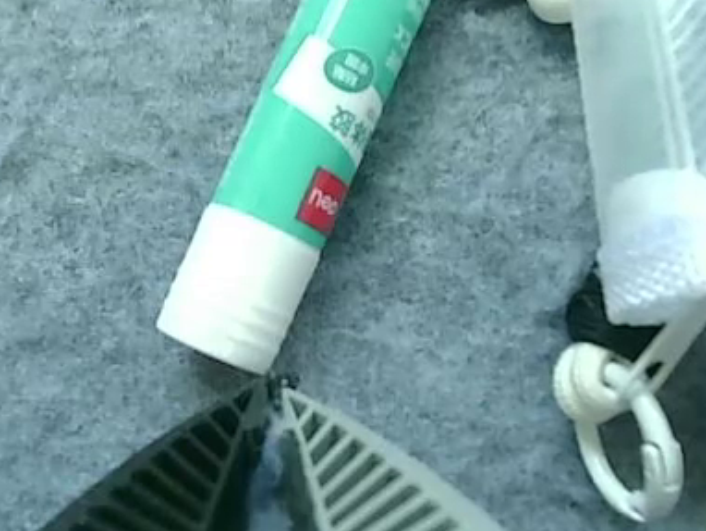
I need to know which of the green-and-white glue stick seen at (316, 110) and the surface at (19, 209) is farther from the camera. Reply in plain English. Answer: The surface at (19, 209) is further.
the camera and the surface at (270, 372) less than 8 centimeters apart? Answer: no
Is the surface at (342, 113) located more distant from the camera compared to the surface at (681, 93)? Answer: yes
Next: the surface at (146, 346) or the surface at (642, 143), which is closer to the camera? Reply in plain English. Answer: The surface at (642, 143), I think.
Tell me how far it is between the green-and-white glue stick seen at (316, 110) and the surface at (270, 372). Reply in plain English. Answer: Somewhere around 4.4 centimeters.
